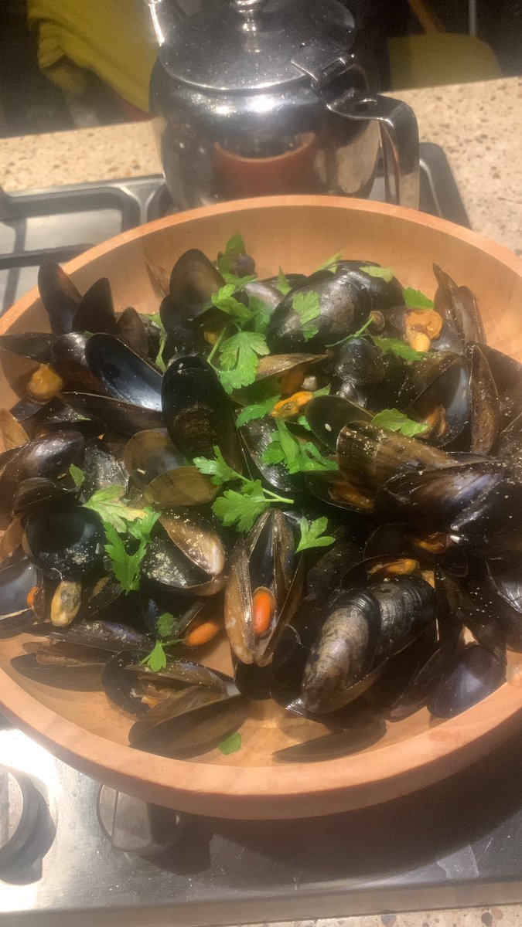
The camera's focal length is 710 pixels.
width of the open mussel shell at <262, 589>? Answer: I'd estimate 3.3 cm.
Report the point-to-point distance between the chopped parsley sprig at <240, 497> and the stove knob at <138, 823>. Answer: Straight line: 15.3 cm.
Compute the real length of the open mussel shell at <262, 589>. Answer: 7.0 cm.
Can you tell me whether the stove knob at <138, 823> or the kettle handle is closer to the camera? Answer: The stove knob, it seems.
